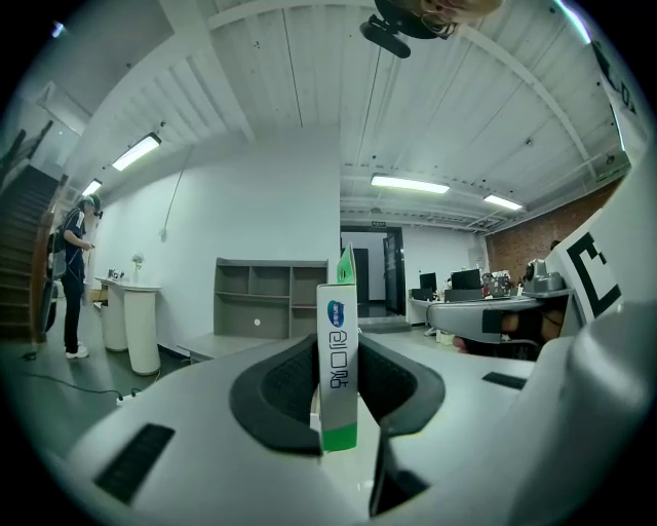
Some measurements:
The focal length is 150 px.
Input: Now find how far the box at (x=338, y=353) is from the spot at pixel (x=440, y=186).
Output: about 7.8 feet
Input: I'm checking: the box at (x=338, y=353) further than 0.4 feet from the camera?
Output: no
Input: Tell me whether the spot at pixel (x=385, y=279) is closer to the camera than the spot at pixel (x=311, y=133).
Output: no
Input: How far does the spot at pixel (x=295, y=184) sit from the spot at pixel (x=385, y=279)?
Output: about 12.2 feet
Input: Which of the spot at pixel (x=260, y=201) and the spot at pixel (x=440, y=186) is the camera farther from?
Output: the spot at pixel (x=440, y=186)
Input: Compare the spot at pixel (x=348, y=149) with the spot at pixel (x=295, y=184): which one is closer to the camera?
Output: the spot at pixel (x=295, y=184)
